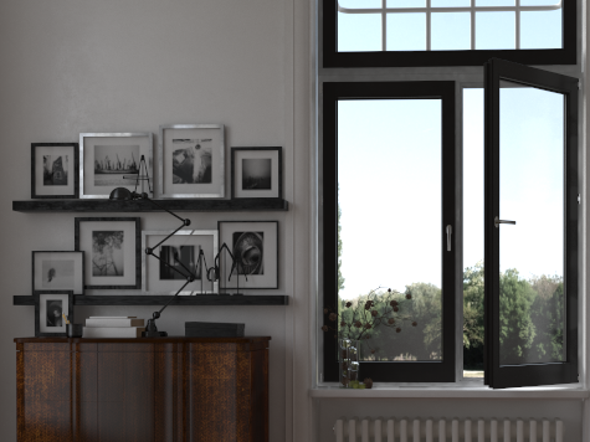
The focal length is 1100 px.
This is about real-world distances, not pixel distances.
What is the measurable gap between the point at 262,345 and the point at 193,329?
377 mm

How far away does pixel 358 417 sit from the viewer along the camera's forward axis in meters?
6.37

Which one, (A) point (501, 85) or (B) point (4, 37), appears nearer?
(A) point (501, 85)

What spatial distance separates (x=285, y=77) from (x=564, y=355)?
223 cm

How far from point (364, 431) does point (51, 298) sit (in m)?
1.88

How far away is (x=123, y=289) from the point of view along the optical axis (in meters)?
6.35

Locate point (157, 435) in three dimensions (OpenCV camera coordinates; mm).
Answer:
(-690, 1074, 5546)

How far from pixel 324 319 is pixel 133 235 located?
1182mm

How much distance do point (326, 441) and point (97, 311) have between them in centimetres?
152

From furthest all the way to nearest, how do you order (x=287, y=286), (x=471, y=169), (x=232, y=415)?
(x=471, y=169), (x=287, y=286), (x=232, y=415)

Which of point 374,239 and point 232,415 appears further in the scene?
point 374,239

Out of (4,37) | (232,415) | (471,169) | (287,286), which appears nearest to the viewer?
(232,415)

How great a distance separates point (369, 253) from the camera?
643 centimetres

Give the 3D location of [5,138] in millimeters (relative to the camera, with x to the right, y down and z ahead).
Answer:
(-1631, -457, 6534)

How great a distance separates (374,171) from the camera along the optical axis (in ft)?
21.2

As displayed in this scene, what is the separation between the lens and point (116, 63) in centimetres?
647

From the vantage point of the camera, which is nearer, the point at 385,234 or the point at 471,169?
the point at 385,234

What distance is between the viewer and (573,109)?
6239 millimetres

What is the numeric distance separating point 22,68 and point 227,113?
3.95 ft

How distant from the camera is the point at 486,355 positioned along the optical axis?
18.7 feet

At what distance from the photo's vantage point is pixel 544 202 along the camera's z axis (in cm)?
607

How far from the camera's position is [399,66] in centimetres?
647

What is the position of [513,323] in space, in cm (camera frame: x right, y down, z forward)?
(118, 55, 585)
